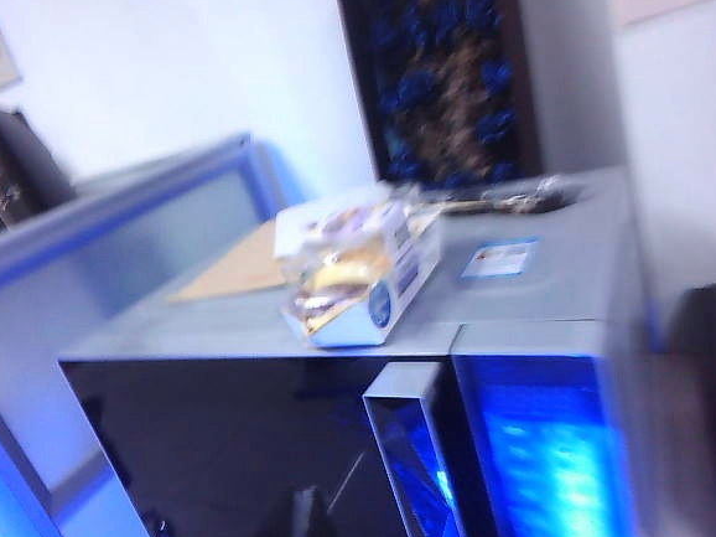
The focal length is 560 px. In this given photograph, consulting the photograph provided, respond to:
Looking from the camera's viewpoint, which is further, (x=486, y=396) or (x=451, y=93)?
(x=451, y=93)

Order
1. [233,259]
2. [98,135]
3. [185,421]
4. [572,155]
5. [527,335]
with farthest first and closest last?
[98,135], [572,155], [233,259], [185,421], [527,335]

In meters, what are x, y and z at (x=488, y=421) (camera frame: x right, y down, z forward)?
(0.074, 0.086, 0.320)

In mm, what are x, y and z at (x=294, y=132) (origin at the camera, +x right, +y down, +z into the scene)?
(-113, -242, 1001)

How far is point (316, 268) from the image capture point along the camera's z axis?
1.230 feet

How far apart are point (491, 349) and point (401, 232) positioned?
0.106 meters

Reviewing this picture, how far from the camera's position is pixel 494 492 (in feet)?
1.101

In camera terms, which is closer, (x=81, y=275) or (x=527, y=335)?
(x=527, y=335)

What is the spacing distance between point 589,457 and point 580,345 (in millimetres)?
63

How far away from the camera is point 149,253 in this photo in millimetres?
786

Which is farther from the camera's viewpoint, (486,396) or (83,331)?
(83,331)

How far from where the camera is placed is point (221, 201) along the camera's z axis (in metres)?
0.932

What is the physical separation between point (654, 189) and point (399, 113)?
0.342m

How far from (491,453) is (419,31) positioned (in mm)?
610

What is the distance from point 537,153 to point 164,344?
0.510 meters

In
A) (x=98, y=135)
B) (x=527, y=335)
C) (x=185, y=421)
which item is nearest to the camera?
(x=527, y=335)

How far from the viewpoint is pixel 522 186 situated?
1.818 feet

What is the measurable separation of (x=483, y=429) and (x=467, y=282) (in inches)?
4.46

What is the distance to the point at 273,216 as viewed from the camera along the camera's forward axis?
1032mm

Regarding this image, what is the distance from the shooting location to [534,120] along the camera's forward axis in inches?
28.13

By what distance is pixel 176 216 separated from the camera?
2.755 ft

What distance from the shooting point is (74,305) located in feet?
2.221

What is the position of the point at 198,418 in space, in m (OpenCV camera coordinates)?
(-0.126, 0.119, 0.446)
